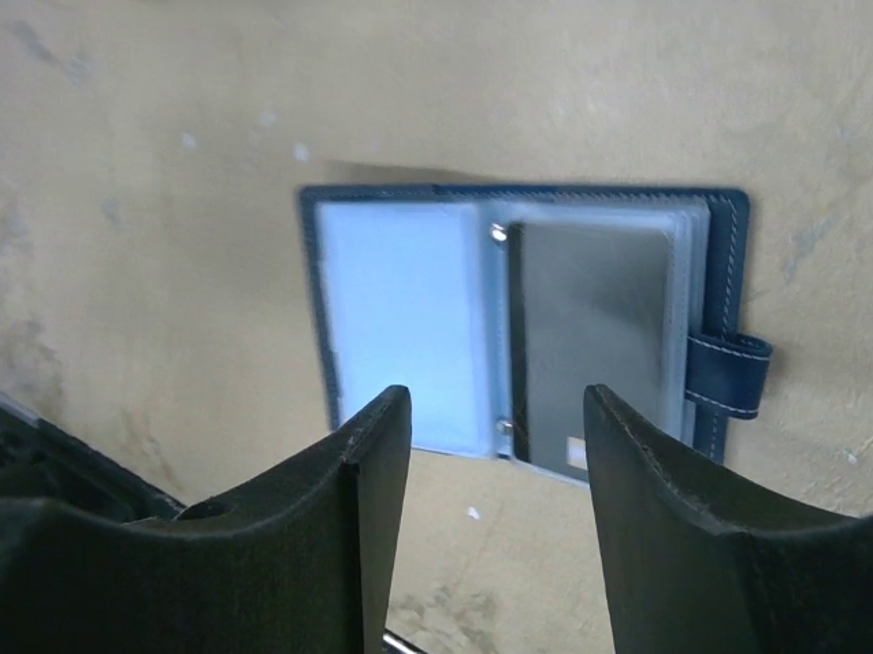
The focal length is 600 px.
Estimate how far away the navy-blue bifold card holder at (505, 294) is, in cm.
20.4
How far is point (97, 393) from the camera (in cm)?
38.7
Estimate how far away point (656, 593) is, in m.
0.080
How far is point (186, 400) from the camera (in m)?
0.335
